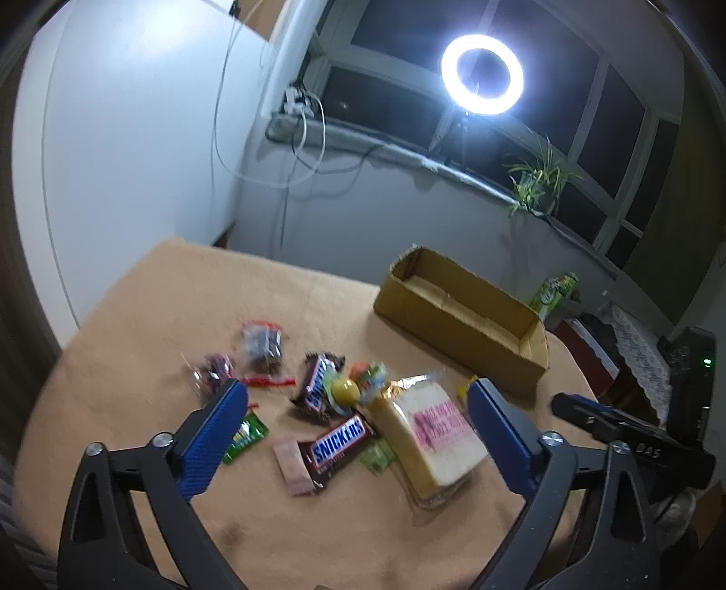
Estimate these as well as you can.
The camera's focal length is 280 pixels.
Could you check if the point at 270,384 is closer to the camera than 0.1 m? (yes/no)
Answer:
No.
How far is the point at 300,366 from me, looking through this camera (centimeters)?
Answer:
27.6 cm.
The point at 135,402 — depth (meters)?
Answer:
0.173 m.
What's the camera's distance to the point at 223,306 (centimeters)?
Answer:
30.2 cm.
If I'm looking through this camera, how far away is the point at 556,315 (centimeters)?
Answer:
87.7 cm.
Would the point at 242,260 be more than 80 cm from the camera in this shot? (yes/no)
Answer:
No.
